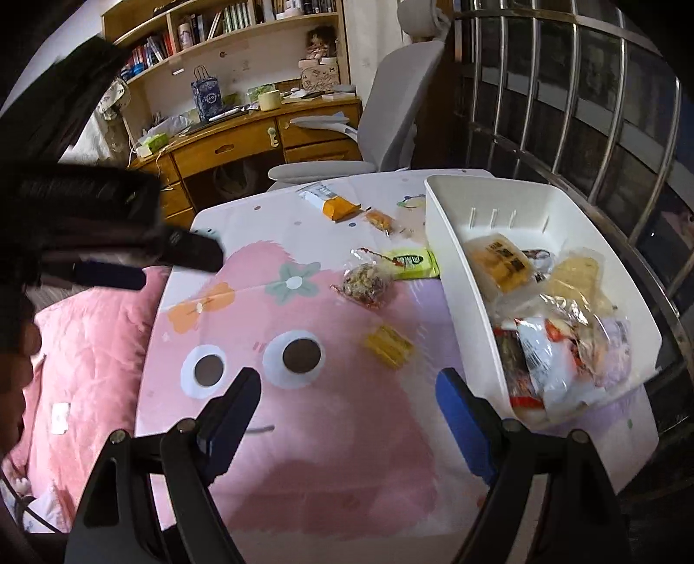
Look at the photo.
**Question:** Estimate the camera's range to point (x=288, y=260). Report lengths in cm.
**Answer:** 36.5cm

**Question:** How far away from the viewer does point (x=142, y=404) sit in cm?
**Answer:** 24.1cm

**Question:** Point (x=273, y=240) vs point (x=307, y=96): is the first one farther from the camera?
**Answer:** no

